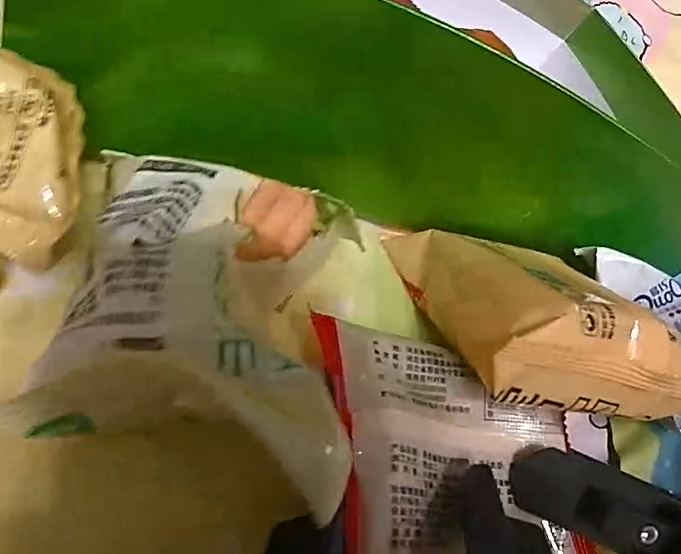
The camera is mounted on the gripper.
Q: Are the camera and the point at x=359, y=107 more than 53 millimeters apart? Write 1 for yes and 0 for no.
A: 1
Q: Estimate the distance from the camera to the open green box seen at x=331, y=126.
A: 135 millimeters
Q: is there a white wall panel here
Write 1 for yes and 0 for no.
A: 0
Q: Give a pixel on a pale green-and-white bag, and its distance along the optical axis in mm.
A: x=165, y=325, 84 millimeters
